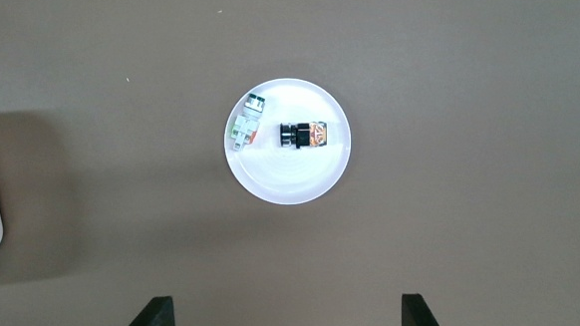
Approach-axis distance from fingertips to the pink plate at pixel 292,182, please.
Roughly 16.6 in.

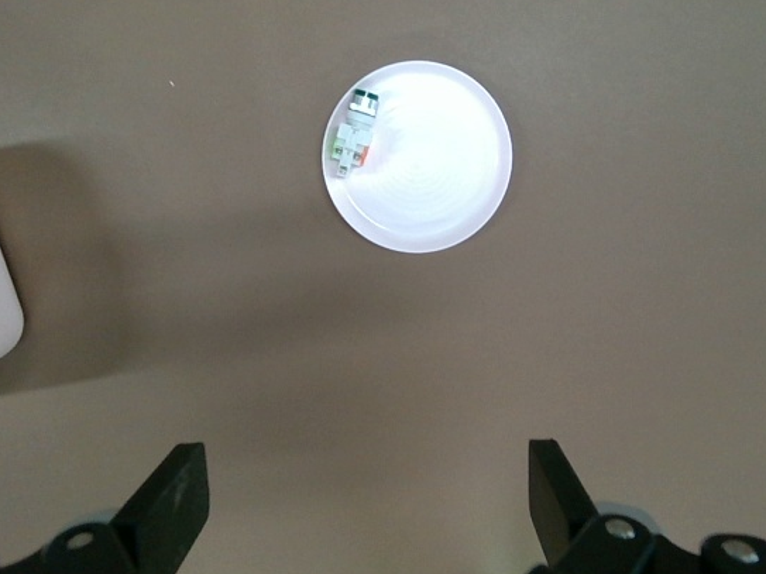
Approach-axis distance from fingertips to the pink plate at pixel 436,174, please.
Roughly 15.6 in.

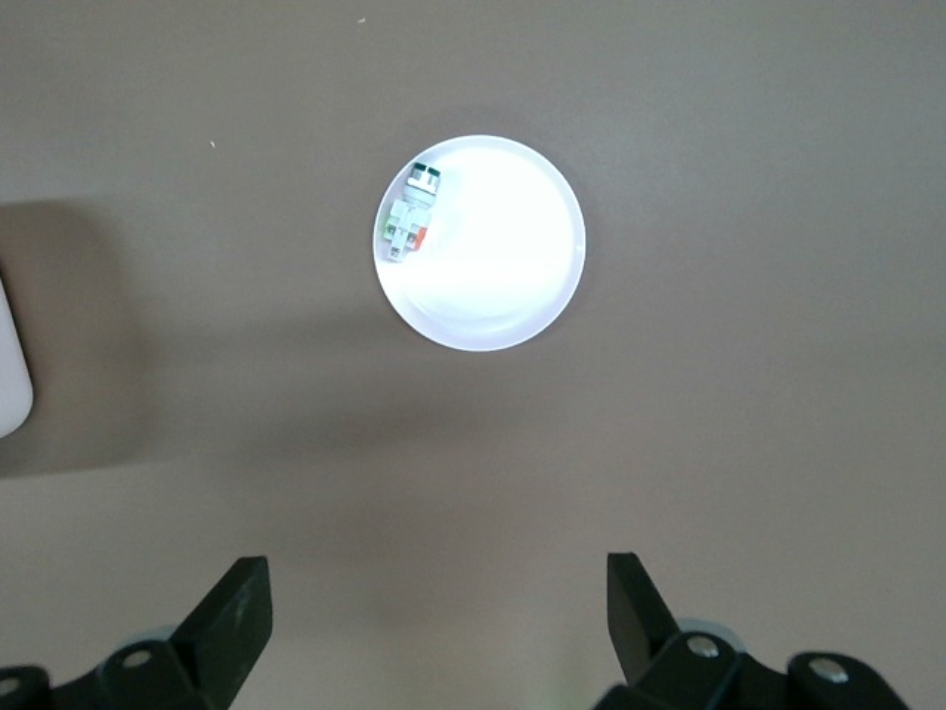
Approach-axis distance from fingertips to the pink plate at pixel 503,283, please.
Roughly 14.4 in.

